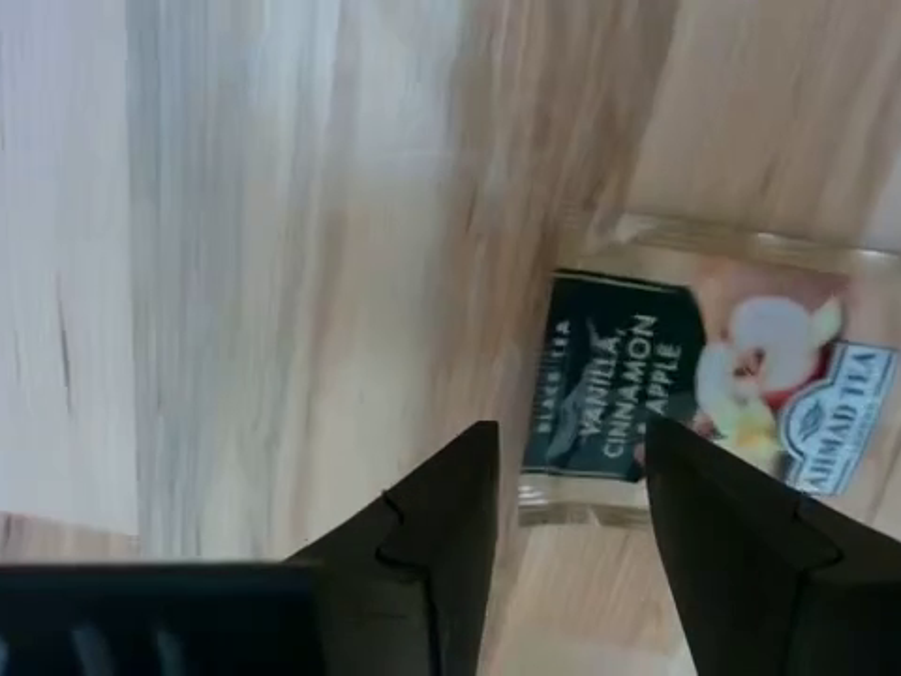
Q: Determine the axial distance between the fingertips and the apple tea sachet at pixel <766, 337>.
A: 1.0cm
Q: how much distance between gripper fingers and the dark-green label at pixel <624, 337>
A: 2.2cm
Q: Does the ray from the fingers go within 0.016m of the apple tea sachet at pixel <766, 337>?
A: no
